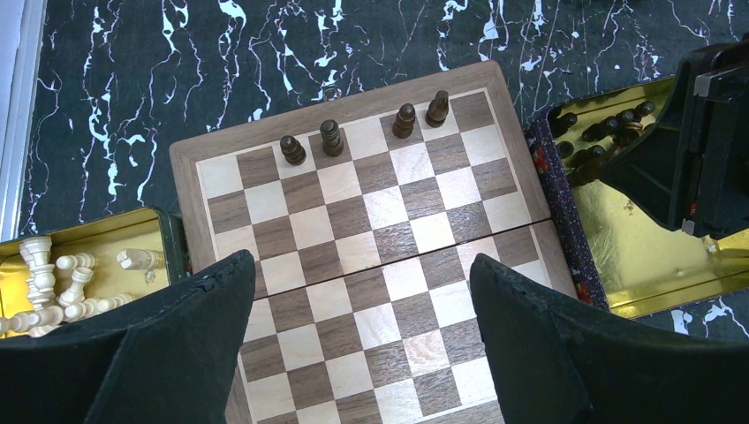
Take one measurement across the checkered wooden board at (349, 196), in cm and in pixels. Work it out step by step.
Real span ≈ 24.8 cm
Opposite edges: (211, 234), (506, 154)
Span in pixels = √((506 - 211)² + (234 - 154)²) = 306 px
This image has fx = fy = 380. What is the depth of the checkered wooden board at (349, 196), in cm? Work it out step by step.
Depth = focal length · real span / span in pixels = 380 · 24.8 / 306 = 30.8 cm
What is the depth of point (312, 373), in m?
0.291
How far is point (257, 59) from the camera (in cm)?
35.2
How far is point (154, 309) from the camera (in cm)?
8.7
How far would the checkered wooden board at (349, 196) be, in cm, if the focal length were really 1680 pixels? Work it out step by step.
Depth = focal length · real span / span in pixels = 1680 · 24.8 / 306 = 136.2 cm
